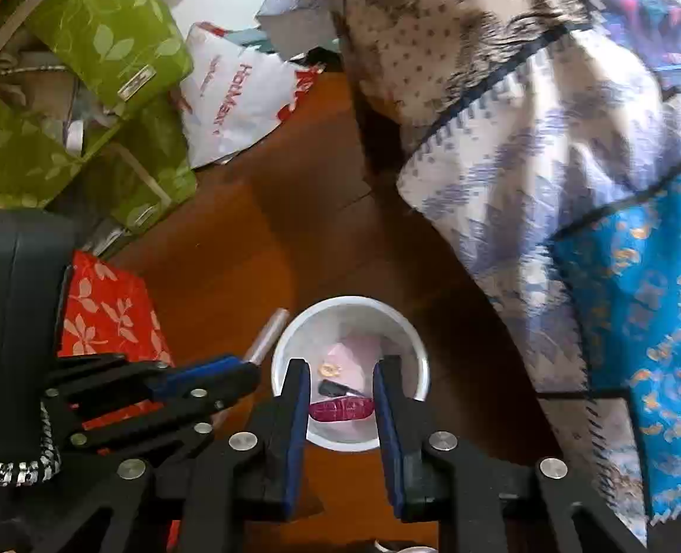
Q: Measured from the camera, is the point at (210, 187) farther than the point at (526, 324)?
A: yes
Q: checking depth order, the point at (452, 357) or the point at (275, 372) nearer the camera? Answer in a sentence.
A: Between the point at (452, 357) and the point at (275, 372), the lens is nearest to the point at (275, 372).
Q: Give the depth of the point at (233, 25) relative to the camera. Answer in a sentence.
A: The z-distance from the camera to the point at (233, 25) is 77.9 cm.
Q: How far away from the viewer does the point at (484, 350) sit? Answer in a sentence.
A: The z-distance from the camera to the point at (484, 350) is 57.5 cm.
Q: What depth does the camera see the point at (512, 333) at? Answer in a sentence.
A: The estimated depth of the point at (512, 333) from the camera is 27.8 cm.
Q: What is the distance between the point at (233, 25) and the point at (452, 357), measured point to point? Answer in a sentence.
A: Between the point at (233, 25) and the point at (452, 357), the distance is 96.0 cm.
